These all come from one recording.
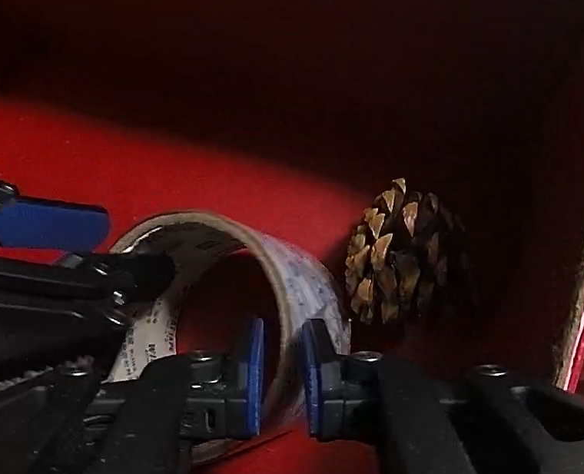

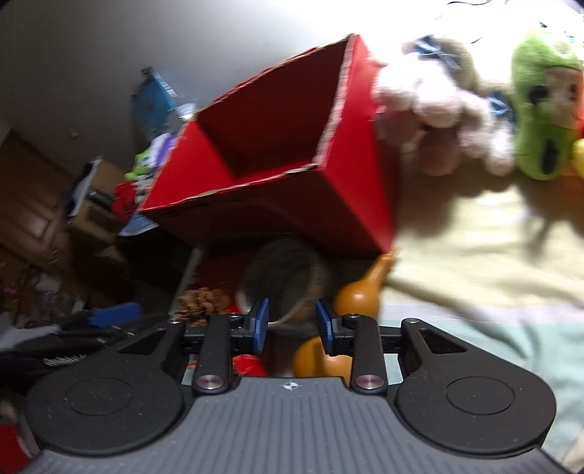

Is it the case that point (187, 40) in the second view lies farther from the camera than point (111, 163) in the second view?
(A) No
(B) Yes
(A) No
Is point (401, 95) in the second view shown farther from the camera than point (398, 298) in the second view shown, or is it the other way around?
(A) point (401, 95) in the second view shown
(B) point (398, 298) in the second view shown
(B) point (398, 298) in the second view shown
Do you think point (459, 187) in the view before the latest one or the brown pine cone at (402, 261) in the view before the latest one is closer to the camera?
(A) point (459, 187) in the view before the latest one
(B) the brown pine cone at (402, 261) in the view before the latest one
(B) the brown pine cone at (402, 261) in the view before the latest one
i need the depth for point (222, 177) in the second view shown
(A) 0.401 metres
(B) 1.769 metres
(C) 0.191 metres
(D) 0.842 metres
(A) 0.401 metres
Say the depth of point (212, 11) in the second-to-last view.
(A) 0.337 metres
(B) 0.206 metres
(B) 0.206 metres
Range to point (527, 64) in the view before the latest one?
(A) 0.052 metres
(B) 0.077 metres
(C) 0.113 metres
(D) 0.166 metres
(D) 0.166 metres
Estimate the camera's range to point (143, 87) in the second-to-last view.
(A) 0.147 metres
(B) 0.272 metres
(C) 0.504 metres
(B) 0.272 metres
